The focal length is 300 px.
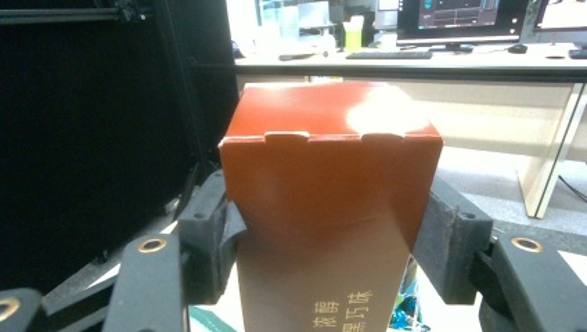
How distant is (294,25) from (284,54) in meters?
2.563

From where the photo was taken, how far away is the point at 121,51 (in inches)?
47.34

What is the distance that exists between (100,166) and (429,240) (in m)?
1.408

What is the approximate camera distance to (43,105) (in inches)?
39.94

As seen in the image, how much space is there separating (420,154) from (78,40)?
53.07 inches

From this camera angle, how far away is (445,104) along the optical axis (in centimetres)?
143.1

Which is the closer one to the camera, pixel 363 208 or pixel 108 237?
pixel 363 208

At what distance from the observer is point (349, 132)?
0.235ft

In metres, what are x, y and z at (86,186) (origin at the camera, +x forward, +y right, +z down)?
(1.192, -0.824, 0.077)

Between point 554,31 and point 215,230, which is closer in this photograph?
point 215,230

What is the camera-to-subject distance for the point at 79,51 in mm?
1075

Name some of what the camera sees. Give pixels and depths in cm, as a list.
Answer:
- carton (332, 172): 7.5 cm

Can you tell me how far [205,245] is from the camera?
2.77 inches

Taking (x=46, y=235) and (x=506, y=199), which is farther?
(x=506, y=199)

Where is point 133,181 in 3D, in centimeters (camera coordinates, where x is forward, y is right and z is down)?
(136.8, -72.8, 6.9)

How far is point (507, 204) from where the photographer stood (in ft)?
5.226

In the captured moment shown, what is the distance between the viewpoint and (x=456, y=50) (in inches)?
64.21

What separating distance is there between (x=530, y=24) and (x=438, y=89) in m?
0.550
